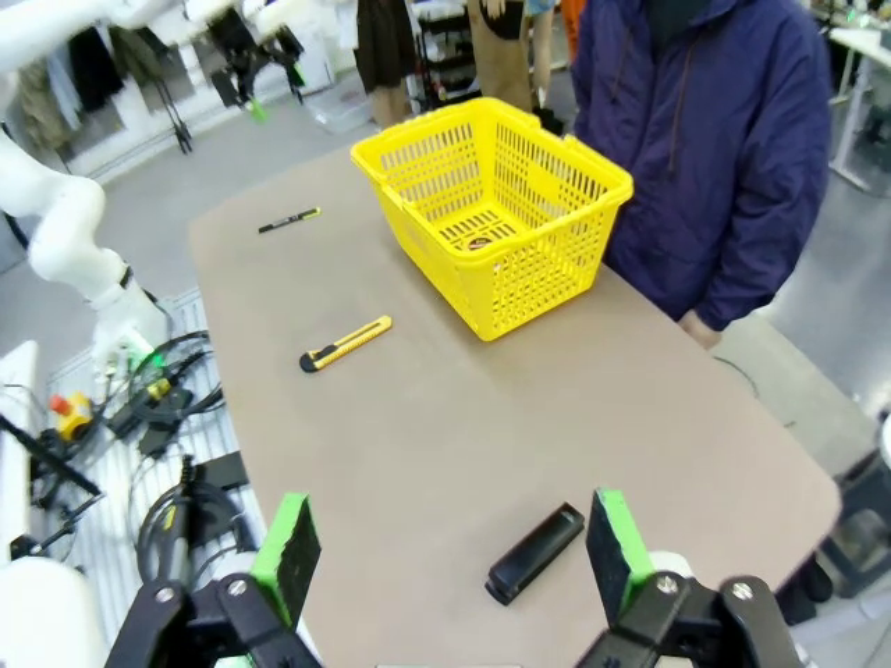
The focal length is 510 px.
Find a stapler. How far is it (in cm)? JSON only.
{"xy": [538, 554], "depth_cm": 45.5}
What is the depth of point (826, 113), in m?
0.453
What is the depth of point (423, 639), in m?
0.451
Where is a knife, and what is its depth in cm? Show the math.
Pixel: (344, 344)
Edges: (300, 367), (391, 324)
Apparent span = √((391 - 300)² + (367 - 324)²) = 101 px
Actual span ≈ 14.4 cm
Depth = focal length × actual span / apparent span = 510 × 14.4 / 101 = 72.7 cm
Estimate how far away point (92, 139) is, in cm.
320.8
